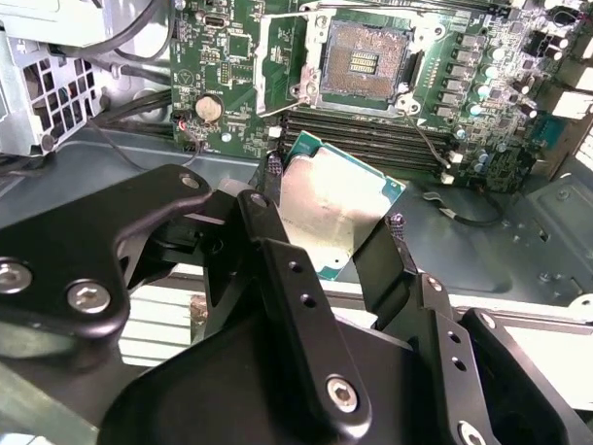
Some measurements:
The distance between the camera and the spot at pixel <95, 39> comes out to 20.3 centimetres.
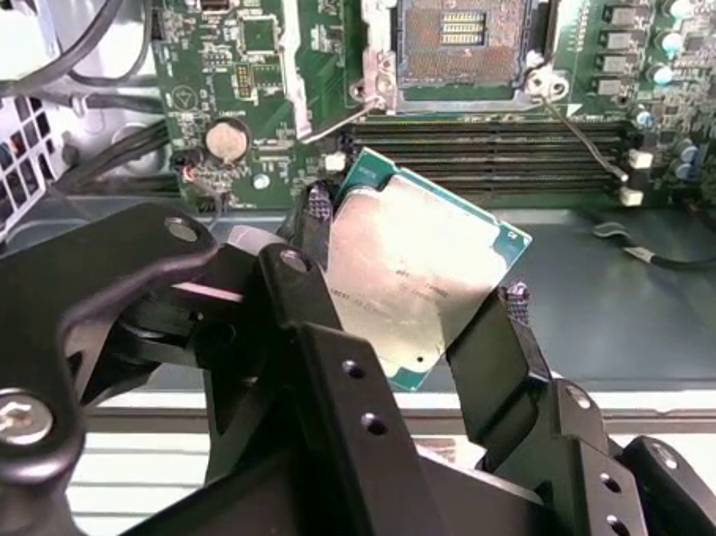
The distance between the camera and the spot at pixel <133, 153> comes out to 33.1 centimetres.
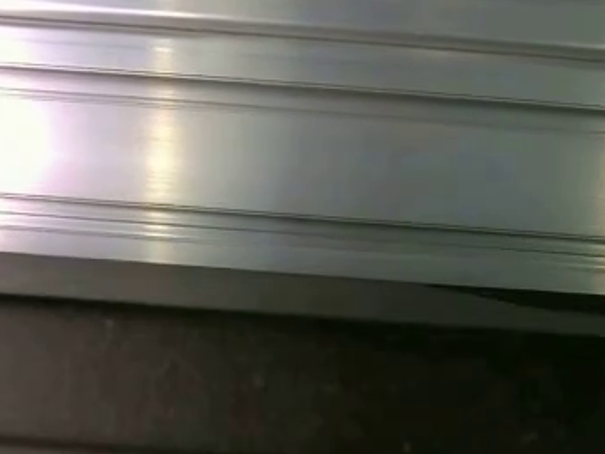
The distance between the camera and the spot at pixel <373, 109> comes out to 21.9 centimetres.
